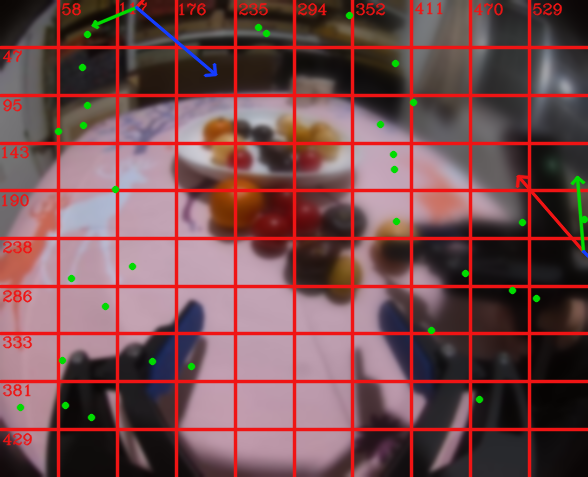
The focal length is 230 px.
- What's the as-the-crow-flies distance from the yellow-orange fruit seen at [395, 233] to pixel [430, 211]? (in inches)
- approximately 5.6 inches
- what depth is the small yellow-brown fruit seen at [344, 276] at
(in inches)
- approximately 5.9 inches
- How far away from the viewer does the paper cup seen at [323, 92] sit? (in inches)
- approximately 21.2 inches
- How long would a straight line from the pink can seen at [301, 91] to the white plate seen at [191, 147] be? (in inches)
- approximately 15.9 inches
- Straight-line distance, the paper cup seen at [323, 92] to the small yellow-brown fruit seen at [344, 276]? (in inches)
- approximately 23.5 inches
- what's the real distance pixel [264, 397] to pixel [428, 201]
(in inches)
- approximately 12.4 inches
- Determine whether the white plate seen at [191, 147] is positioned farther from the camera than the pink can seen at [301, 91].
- no
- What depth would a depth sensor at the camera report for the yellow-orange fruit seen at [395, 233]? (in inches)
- approximately 6.8 inches
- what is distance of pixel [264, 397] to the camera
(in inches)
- approximately 4.2 inches
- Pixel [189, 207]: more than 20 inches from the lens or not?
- no
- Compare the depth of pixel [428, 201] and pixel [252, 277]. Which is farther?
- pixel [428, 201]
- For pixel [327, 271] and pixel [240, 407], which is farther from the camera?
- pixel [327, 271]
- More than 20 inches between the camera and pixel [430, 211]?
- no
